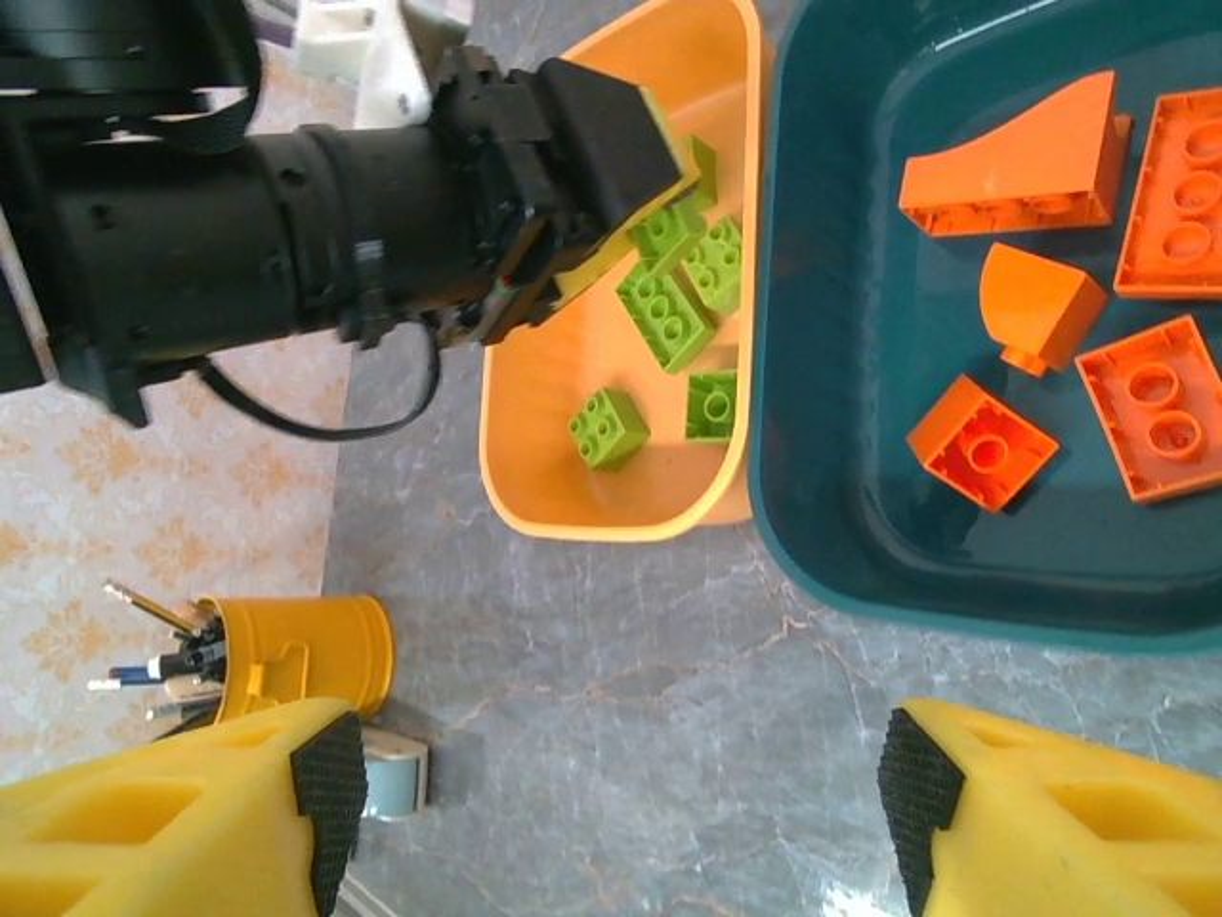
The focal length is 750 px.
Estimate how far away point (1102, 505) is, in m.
0.245
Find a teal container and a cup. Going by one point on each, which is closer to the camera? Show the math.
Teal container: pixel (821, 537), depth ≈ 26.9 cm
Cup: pixel (289, 660), depth ≈ 47.8 cm
Compare the depths: 26.9 < 47.8
Closer to the camera: teal container
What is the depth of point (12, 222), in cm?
16.9
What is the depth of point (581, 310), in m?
0.427
